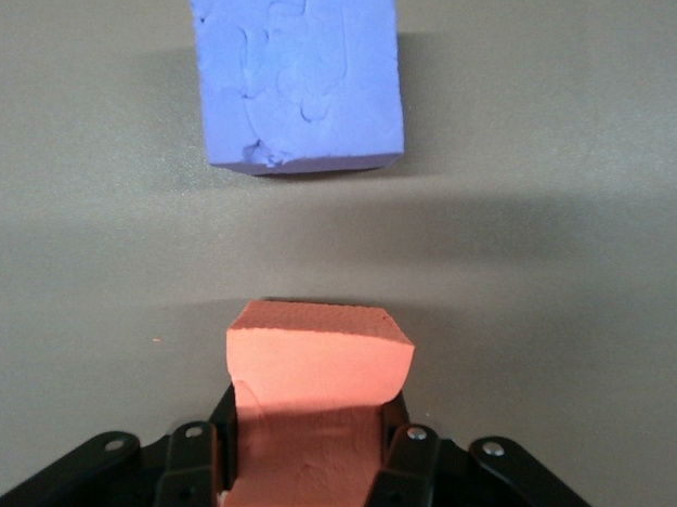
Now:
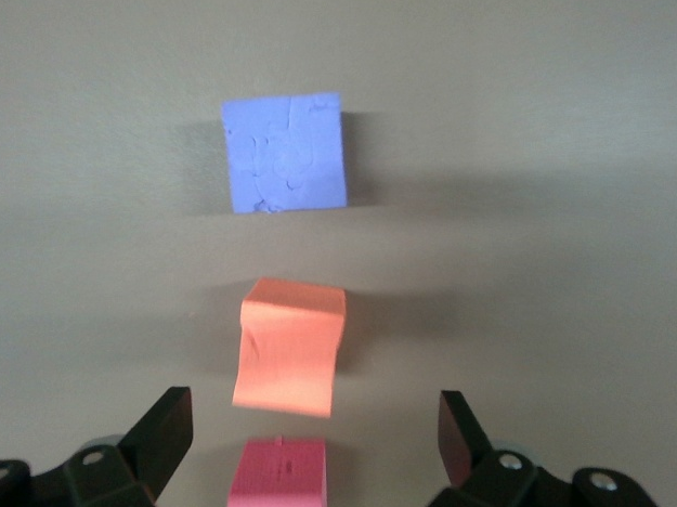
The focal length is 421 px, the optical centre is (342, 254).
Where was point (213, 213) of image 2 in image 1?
[190, 188]
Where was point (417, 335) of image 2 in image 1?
[496, 376]
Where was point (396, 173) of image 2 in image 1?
[468, 127]
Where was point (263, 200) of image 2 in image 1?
[260, 142]
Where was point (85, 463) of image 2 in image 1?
on the gripper
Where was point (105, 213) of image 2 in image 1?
[31, 188]
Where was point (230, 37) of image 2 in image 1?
out of view
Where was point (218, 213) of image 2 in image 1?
[197, 188]
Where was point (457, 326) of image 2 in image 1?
[558, 363]
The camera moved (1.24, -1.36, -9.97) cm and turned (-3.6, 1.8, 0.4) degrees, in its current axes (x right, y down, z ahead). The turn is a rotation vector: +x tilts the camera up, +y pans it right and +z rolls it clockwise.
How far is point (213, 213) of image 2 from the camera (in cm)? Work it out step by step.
Same point in image 1: (190, 188)
Lens distortion: small
With the camera's turn undone = (190, 188) rotated by (3.6, -1.8, -0.4) degrees = (172, 161)
Parallax in y = 161 - 213 = -52 px
Pixels from centre = 161 - 254 = -93 px
Depth = (focal length * move down - pixels from centre * move ahead) / parallax = (421 * (-1.36) - (-93) * (-9.97)) / (-52) = (-572.56 - 927.21) / (-52) = -1499.77 / (-52) = 28.8 cm
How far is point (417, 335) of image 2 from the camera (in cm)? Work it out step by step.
Same point in image 1: (496, 376)
Lens distortion: small
With the camera's turn undone = (496, 376) rotated by (3.6, -1.8, -0.4) degrees = (480, 346)
Parallax in x = 480 - 417 = 63 px
Pixels from centre = 480 - 342 = 138 px
Depth = (focal length * move right - pixels from centre * move ahead) / parallax = (421 * 1.24 - 138 * (-9.97)) / 63 = (522.04 - (-1375.86)) / 63 = 1897.9 / 63 = 30.1 cm
